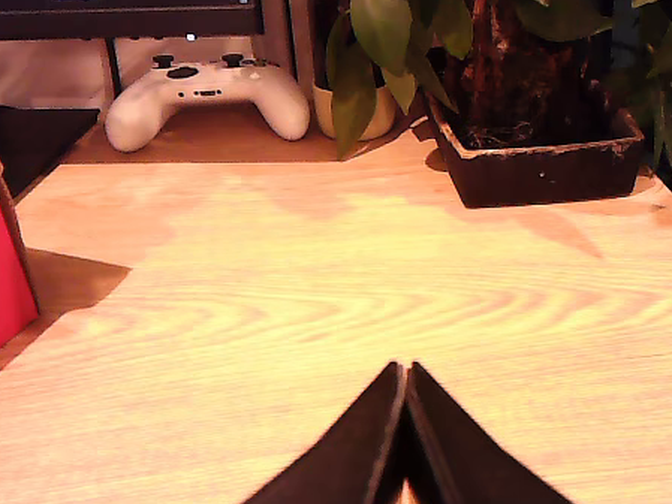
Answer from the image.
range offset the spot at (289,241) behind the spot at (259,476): 6 inches
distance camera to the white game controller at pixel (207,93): 22 inches
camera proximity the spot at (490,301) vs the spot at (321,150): the spot at (490,301)
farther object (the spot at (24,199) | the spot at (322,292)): the spot at (24,199)
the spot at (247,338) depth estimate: 14 inches
